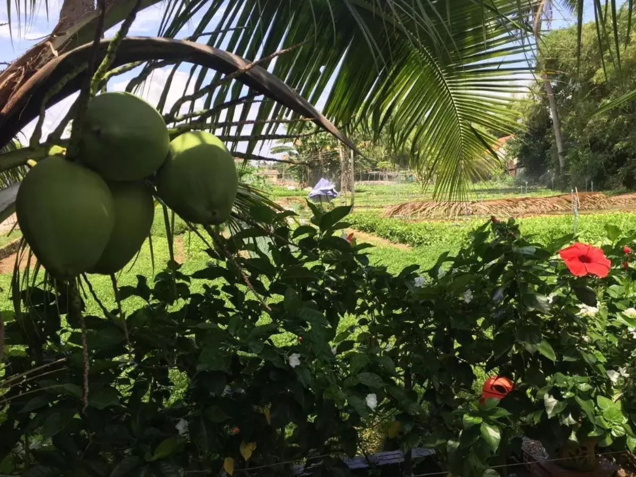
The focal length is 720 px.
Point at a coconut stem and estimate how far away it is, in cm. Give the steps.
Location: (84, 333)
Edges: (73, 277), (85, 413)
Apparent size = √((85 − 73)² + (413 − 277)²) = 137 px
Actual size ≈ 26.4 cm
Distance from the camera = focal length × actual size ÷ apparent size = 720 × 26.4 ÷ 137 = 138.7 cm
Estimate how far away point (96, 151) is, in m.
1.269
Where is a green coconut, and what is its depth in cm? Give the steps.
Location: (64, 215)
Edges: (52, 156), (77, 274)
Apparent size = √((77 − 52)² + (274 − 156)²) = 121 px
Actual size ≈ 20.9 cm
Distance from the camera = focal length × actual size ÷ apparent size = 720 × 20.9 ÷ 121 = 124.4 cm
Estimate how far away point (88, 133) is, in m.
1.266
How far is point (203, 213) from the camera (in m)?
1.367
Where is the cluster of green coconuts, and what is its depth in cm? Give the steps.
Location: (121, 187)
Edges: (23, 233), (220, 142)
Apparent size = √((220 − 23)² + (233 − 142)²) = 217 px
Actual size ≈ 38.8 cm
Distance from the camera = focal length × actual size ÷ apparent size = 720 × 38.8 ÷ 217 = 128.7 cm
